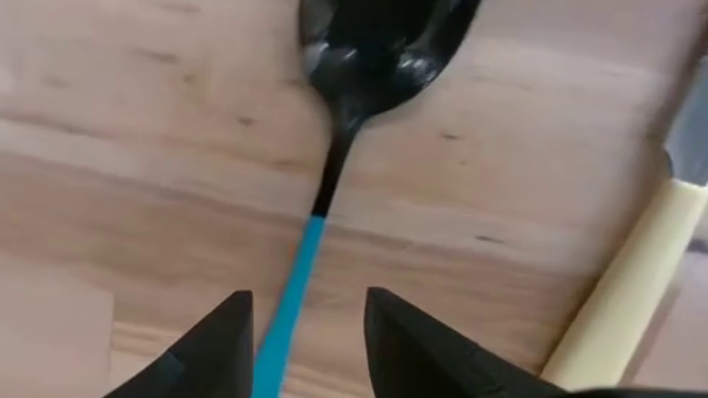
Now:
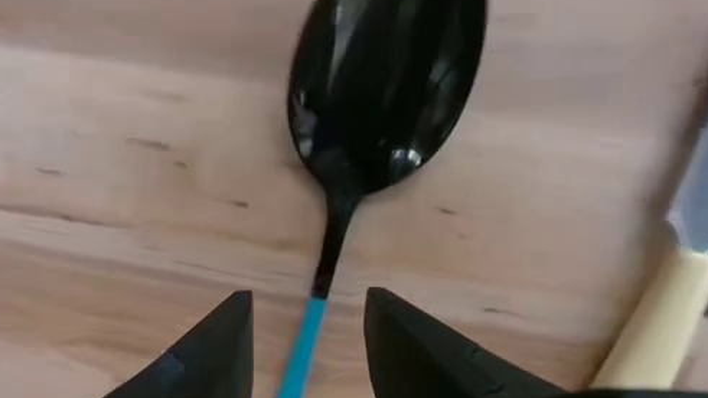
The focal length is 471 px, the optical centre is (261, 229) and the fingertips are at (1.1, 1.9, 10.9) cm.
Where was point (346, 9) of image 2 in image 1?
out of view
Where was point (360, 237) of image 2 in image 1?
[361, 160]
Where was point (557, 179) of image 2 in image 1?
[559, 106]
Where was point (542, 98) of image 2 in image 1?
[551, 21]
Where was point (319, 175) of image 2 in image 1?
[325, 95]
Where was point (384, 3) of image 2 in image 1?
out of view
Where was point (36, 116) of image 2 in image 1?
[44, 24]
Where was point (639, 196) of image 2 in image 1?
[637, 126]
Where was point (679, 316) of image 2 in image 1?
[663, 253]
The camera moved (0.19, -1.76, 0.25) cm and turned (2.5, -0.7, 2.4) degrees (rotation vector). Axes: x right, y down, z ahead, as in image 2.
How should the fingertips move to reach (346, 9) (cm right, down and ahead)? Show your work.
In image 1: out of view, so can't triangulate
Estimated depth ≈ 10.3 cm
Right of the camera = (x - centre x) · depth / focal length = (346 - 261) · 10.3 / 471 = 1.9 cm
Down from the camera = (y - centre y) · depth / focal length = (9 - 229) · 10.3 / 471 = -4.8 cm
Offset = (right, down, depth) - fingertips = (1.9, -4.8, 10.3) - (1.1, 1.9, 10.9) = (0.8, -6.7, -0.6) cm
Would the fingertips close on that exact spot? no
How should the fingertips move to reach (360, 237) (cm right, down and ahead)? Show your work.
In image 1: (361, 160)
Lens distortion: small
With the camera's turn undone = (361, 160) rotated by (-2.5, 0.7, -2.4) degrees = (364, 176)
Parallax in y = 176 - 237 = -61 px
Pixels from centre = 176 - 229 = -53 px
Depth = (focal length · move down - pixels from centre · move ahead) / parallax = (471 · (-1.76) - (-53) · 0.25) / (-61) = (-828.96 - (-13.25)) / (-61) = -815.71 / (-61) = 13.4 cm
Right of the camera = (x - centre x) · depth / focal length = (360 - 261) · 13.4 / 471 = 2.8 cm
Down from the camera = (y - centre y) · depth / focal length = (237 - 229) · 13.4 / 471 = 0.2 cm
Offset = (right, down, depth) - fingertips = (2.8, 0.2, 13.4) - (1.1, 1.9, 10.9) = (1.7, -1.7, 2.5) cm
Would the fingertips close on that exact spot? no
